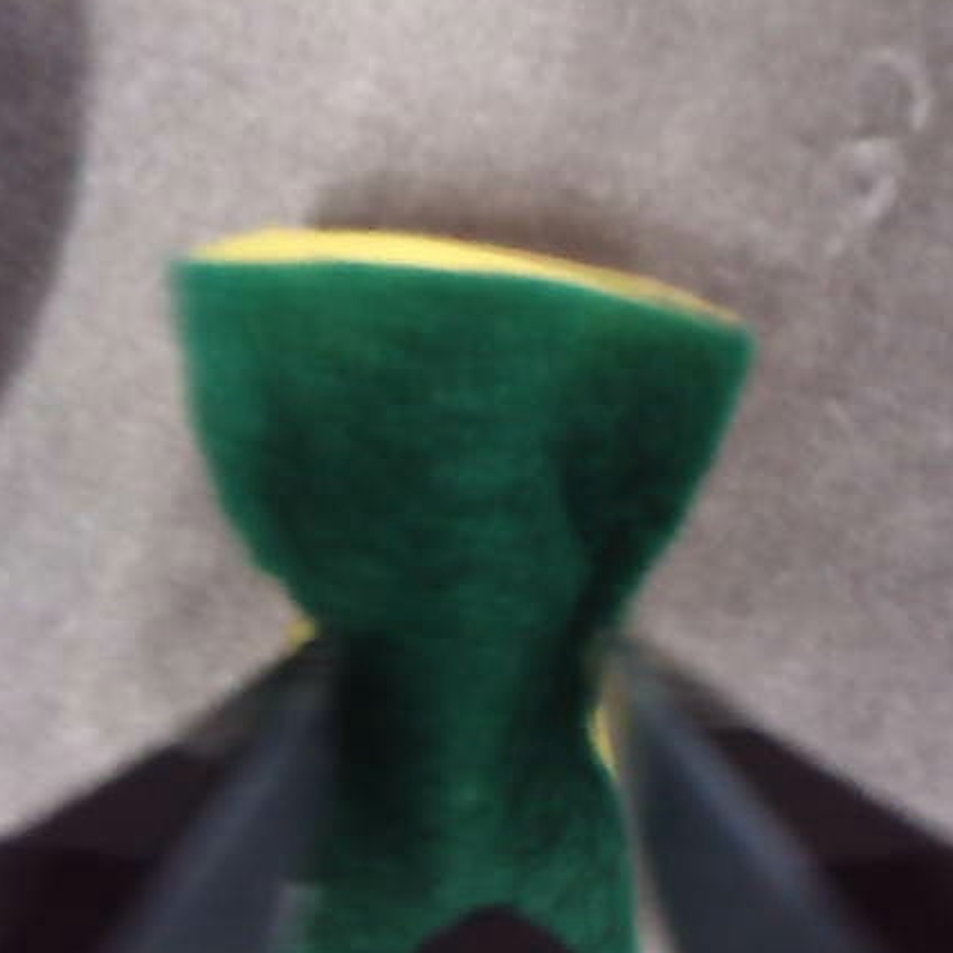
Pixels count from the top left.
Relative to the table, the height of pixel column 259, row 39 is 0 mm.
